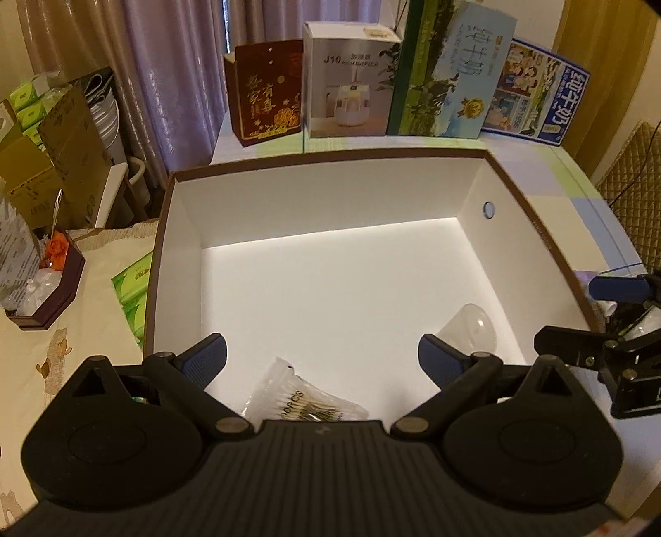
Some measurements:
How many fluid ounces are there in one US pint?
There are 16 US fluid ounces in one US pint.
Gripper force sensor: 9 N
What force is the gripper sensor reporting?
9 N
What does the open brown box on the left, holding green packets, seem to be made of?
Cardboard
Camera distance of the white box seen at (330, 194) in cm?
About 32cm.
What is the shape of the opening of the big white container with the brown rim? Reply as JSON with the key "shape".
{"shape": "rectangular"}
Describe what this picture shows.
A black gripper reaches over a large open white box holding a bag of cotton swabs and a clear plastic cup, with several upright boxes and packages on a checked tablecloth behind it.
